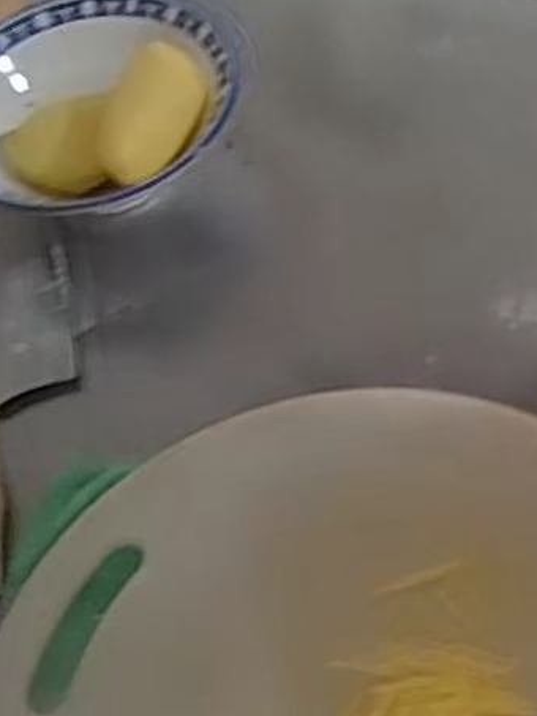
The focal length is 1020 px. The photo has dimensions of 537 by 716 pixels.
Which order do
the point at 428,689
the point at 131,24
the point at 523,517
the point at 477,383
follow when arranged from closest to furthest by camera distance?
the point at 428,689, the point at 523,517, the point at 477,383, the point at 131,24

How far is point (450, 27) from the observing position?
2.415 ft

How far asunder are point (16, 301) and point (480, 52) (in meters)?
0.37

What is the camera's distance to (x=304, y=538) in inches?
20.52

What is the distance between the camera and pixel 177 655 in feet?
1.61

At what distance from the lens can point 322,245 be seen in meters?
0.66

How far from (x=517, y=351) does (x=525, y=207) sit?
0.12 meters

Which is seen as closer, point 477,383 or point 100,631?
point 100,631

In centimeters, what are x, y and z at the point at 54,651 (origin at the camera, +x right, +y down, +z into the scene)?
(-10.3, 14.1, 49.4)

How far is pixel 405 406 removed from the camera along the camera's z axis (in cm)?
55.3

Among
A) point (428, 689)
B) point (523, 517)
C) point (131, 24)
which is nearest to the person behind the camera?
point (428, 689)

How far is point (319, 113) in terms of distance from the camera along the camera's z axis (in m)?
0.70

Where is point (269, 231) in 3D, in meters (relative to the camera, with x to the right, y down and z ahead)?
(0.001, -0.083, 0.662)

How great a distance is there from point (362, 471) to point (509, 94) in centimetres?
32.3

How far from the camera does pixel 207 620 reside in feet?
1.64

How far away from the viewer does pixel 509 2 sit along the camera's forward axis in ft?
2.44

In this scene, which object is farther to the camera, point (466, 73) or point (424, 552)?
point (466, 73)

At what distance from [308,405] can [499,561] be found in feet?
0.43

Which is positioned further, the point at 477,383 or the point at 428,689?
the point at 477,383

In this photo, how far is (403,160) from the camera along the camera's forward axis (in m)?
0.68

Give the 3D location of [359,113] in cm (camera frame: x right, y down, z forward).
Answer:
(6.3, -17.0, 69.9)

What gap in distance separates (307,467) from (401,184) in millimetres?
228

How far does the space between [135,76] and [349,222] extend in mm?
166
